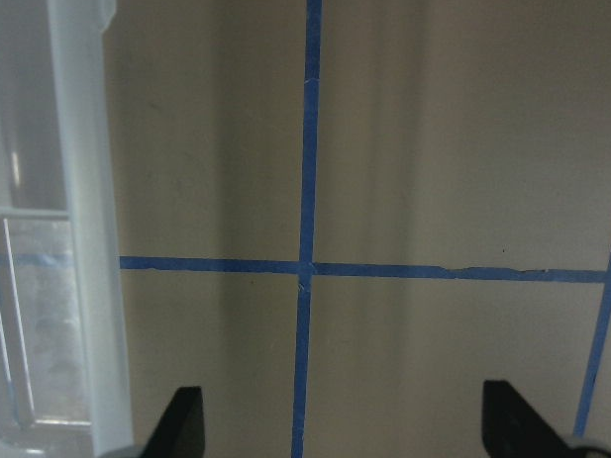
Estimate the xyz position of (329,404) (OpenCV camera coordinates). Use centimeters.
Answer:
(2.0, 14.5, 38.2)

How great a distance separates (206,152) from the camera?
0.328 metres

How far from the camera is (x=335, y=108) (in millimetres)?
322

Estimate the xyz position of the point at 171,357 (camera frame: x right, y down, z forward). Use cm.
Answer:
(-10.7, 10.3, 36.9)

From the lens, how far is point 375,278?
0.354 meters

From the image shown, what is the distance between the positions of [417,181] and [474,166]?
4.3 centimetres

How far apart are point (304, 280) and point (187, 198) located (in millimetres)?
107

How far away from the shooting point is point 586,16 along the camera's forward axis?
30.9 centimetres

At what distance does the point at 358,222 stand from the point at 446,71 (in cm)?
12.1

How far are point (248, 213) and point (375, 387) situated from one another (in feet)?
0.584

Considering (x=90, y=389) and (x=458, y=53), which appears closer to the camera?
(x=90, y=389)

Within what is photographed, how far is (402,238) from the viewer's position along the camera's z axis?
347 millimetres

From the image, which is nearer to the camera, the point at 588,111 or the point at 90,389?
the point at 90,389

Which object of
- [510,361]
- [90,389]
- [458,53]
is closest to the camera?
[90,389]

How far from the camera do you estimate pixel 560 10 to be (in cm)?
30.8

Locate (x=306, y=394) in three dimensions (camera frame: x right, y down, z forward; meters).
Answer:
(0.001, 0.136, 0.379)

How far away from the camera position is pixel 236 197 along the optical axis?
0.337m

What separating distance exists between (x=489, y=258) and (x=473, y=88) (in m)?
0.127

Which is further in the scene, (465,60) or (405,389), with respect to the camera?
(405,389)

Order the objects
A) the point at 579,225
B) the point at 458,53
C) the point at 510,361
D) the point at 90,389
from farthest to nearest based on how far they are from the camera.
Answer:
the point at 510,361 > the point at 579,225 > the point at 458,53 > the point at 90,389

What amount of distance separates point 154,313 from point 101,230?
0.746 ft

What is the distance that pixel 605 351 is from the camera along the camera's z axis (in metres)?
0.374

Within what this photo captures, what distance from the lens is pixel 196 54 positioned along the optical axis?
312 millimetres
